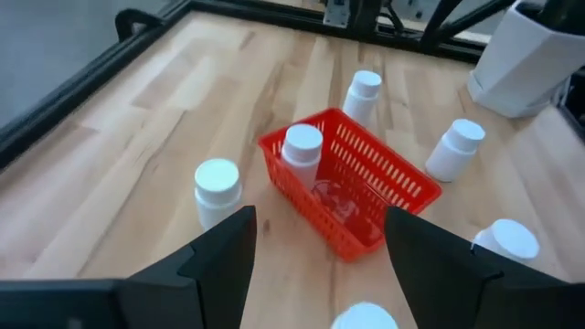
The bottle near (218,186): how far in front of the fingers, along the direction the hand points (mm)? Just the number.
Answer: 117
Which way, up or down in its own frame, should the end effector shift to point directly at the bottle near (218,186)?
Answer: down
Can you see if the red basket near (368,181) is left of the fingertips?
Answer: no
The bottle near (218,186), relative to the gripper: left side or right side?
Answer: left
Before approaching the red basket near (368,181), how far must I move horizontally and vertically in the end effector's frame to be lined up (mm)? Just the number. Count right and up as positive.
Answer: 74, -76
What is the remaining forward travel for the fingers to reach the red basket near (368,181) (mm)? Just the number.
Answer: 218
